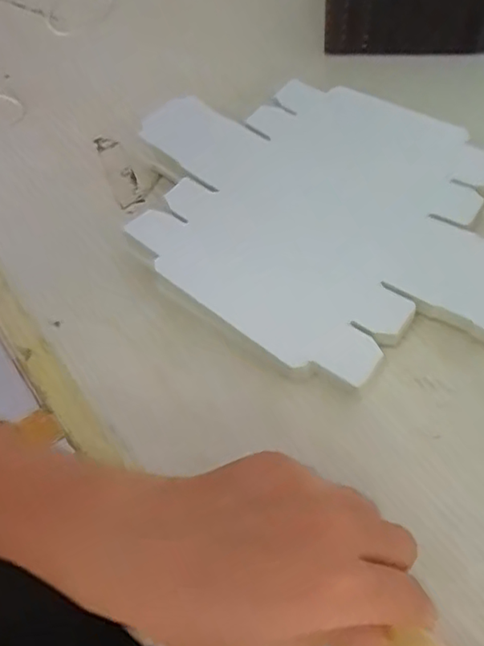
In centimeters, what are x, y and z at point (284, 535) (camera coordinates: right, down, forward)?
(1.5, 7.5, 21.4)

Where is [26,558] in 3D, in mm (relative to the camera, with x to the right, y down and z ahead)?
(-80, 87, 229)

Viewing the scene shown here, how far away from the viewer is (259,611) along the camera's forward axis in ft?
0.672

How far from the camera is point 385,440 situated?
11.45 inches

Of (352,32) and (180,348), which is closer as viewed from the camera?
(180,348)

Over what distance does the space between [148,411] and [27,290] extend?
112 mm

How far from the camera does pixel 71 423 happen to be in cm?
30.5

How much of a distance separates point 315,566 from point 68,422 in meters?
0.153

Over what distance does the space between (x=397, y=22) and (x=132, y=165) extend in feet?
0.700

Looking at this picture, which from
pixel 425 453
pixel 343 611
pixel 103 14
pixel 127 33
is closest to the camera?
pixel 343 611

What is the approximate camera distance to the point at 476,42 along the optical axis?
41.1 cm

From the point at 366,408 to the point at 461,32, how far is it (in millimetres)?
288

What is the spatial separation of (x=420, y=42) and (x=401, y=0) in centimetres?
3.6

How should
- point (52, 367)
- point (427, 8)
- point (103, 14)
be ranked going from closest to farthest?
point (52, 367), point (427, 8), point (103, 14)

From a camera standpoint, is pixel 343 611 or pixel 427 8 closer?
pixel 343 611

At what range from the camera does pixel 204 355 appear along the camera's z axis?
31.4 cm

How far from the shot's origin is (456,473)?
0.940 feet

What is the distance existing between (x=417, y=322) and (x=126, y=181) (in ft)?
0.676

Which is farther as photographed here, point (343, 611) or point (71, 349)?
point (71, 349)

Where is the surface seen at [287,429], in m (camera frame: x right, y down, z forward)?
(0.022, 0.051, 0.289)

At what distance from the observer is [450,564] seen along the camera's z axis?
265mm

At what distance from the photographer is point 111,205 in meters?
0.375

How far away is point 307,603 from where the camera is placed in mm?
205
